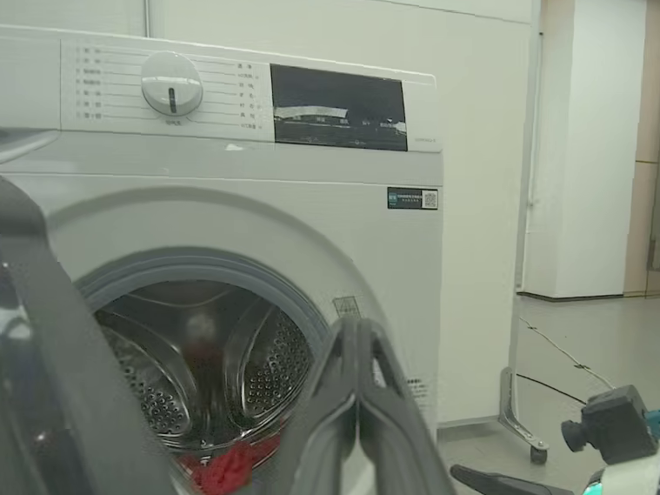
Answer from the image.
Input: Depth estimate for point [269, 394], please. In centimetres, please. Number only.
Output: 49.5
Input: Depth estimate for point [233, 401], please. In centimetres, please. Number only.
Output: 50.3
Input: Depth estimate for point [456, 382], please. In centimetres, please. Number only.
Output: 116.3
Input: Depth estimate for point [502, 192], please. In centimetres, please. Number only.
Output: 111.3
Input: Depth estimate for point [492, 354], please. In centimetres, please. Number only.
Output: 118.1
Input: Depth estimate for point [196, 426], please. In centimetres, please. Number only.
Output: 49.8
